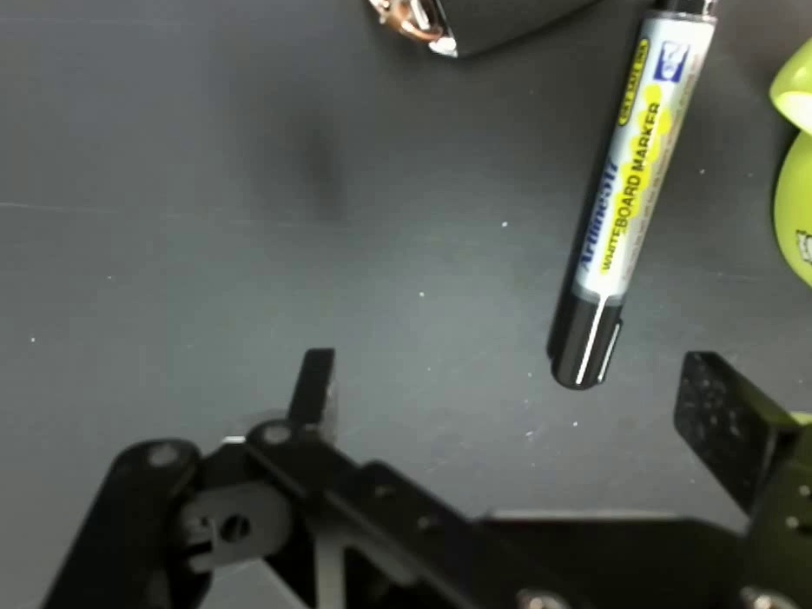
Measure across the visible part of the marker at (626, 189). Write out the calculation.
Actual span ≈ 1.9 cm
Endpoints: (597, 180), (657, 199)
Span in the image = √((657 − 597)² + (199 − 180)²) = 63 px
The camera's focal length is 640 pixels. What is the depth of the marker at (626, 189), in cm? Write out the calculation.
Depth = focal length × actual span / span in the image = 640 × 1.9 / 63 = 19.3 cm
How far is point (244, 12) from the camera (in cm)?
19.5
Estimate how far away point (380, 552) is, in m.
0.083
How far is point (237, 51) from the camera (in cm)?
19.9
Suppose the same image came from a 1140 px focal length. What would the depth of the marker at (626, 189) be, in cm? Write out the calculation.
Depth = focal length × actual span / span in the image = 1140 × 1.9 / 63 = 34.4 cm
